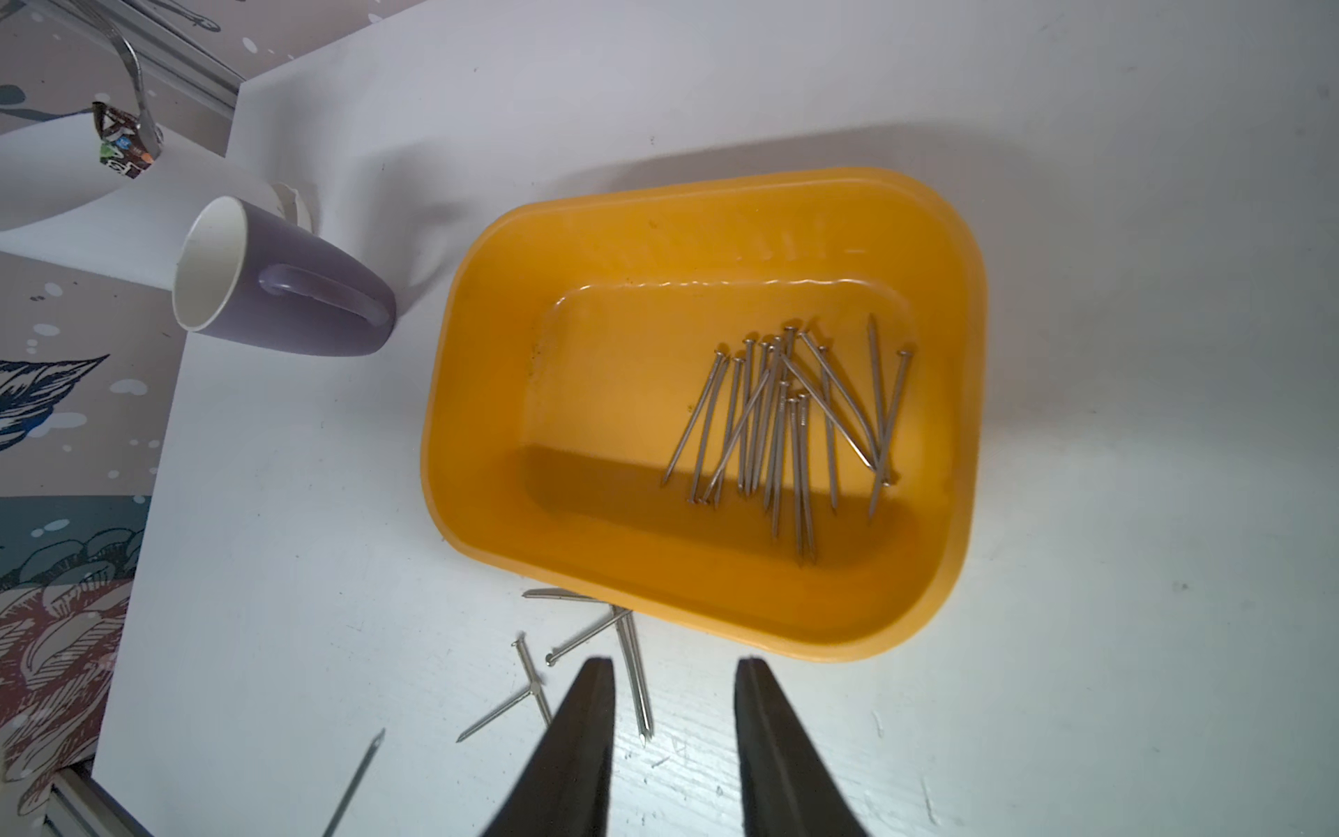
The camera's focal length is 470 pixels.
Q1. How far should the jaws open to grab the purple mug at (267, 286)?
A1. roughly 0.073 m

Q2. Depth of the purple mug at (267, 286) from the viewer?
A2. roughly 0.275 m

